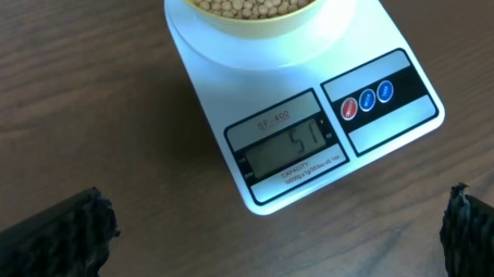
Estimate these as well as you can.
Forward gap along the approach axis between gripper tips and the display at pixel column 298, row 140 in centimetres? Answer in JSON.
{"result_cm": 12.5}
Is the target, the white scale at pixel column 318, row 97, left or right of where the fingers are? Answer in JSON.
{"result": "right"}
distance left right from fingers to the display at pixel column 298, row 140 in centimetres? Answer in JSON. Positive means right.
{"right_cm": 1.2}
